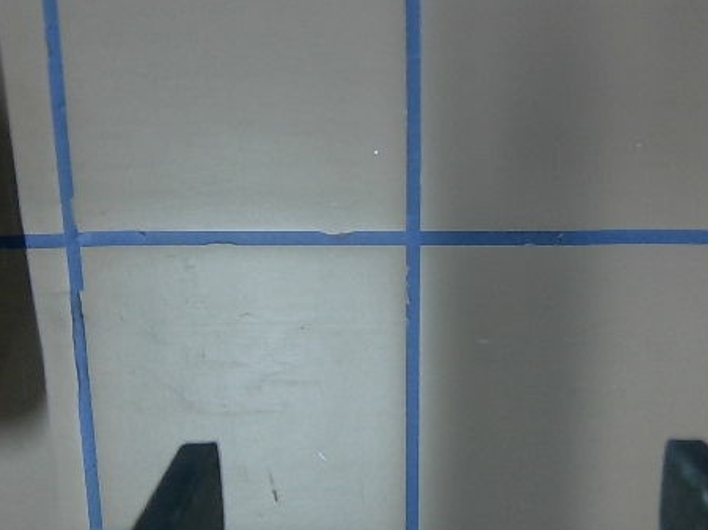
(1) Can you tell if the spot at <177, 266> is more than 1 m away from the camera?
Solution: nope
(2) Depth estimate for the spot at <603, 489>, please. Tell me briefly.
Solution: The camera is 0.533 m from the spot at <603, 489>.
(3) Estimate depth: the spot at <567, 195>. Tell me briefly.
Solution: The depth is 0.499 m.
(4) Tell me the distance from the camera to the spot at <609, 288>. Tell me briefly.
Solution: About 0.508 m.
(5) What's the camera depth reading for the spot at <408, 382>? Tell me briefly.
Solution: About 0.530 m.
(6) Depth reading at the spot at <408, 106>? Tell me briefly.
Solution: I'd estimate 0.497 m.
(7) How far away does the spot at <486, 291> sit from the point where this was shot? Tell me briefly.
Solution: The depth is 0.515 m.
